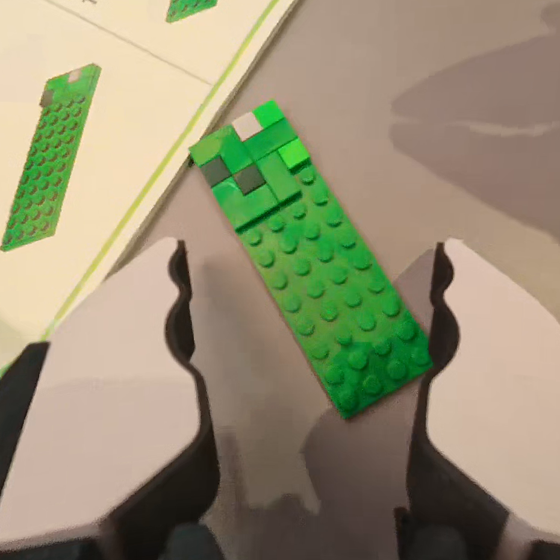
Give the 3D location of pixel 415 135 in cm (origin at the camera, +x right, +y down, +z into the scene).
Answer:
(4.4, -4.7, 15.2)

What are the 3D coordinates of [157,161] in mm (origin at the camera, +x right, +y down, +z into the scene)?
(-39, -40, 162)

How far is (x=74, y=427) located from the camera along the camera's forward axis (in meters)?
0.076

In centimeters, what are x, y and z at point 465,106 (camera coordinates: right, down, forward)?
(6.1, -5.6, 15.2)

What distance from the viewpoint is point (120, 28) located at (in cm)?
17.5

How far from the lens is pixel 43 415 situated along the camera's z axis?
78mm

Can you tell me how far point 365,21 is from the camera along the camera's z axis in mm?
163

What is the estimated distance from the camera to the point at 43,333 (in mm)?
157

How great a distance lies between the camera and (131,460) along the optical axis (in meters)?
0.071

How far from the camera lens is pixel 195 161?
0.520ft

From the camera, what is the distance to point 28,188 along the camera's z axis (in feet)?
0.548

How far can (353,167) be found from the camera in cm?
15.4
